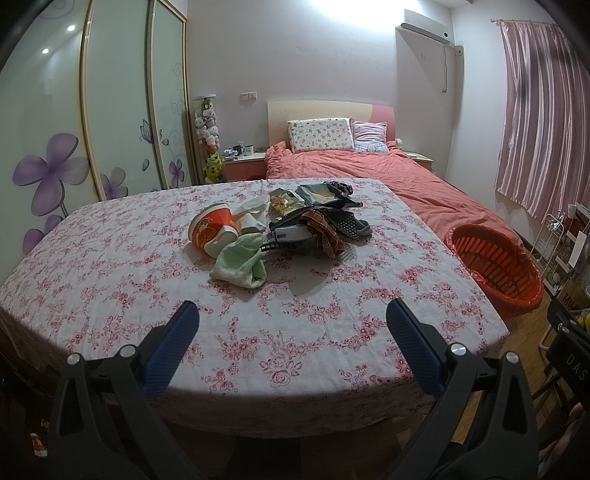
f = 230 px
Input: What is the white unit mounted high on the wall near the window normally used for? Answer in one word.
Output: Cooling
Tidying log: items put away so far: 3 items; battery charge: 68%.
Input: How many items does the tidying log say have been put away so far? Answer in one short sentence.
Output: The log says 3 items have been put away so far.
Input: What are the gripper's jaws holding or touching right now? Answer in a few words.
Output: Nothing, the jaws are empty.
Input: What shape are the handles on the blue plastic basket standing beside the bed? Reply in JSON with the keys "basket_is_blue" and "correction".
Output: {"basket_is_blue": false, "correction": "The plastic basket beside the bed is orange-red, not blue."}
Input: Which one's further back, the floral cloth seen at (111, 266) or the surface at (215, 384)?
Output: The floral cloth seen at (111, 266).
